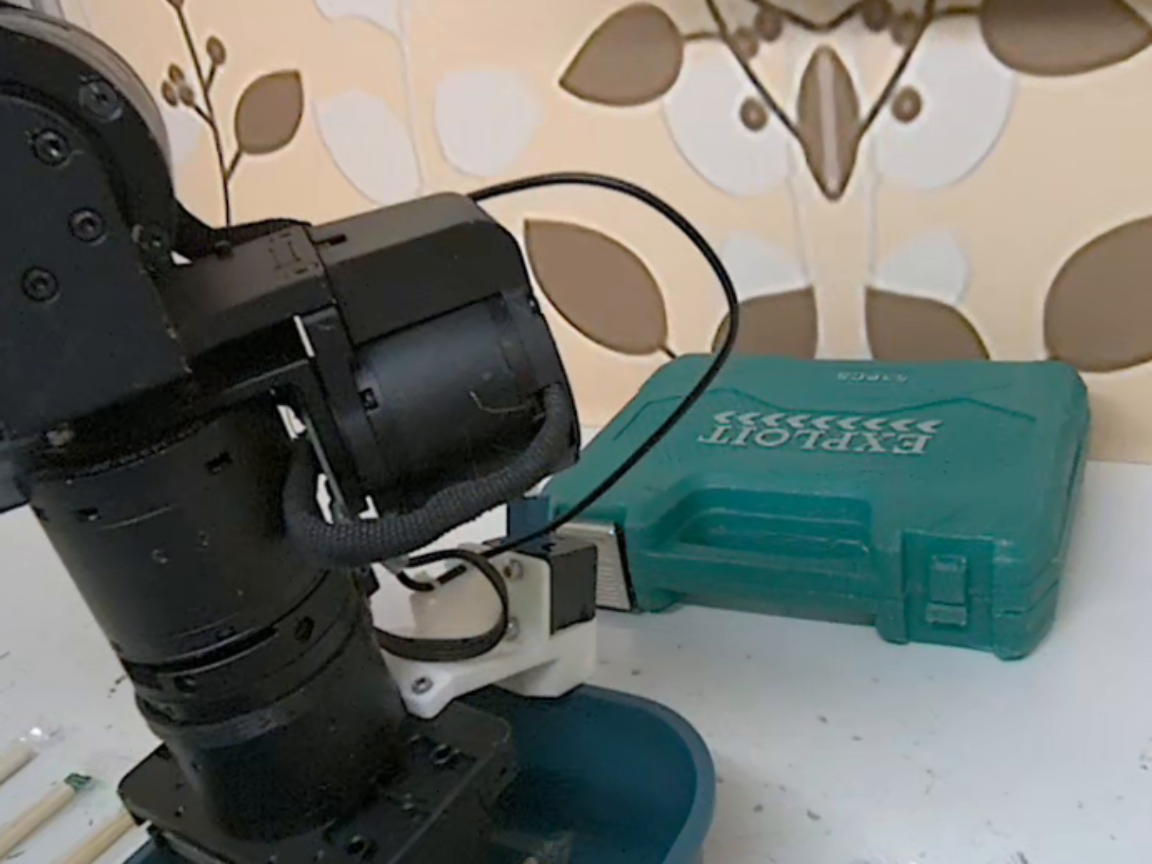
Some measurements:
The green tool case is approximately 7.9 inches in width.
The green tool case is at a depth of 19.8 inches.
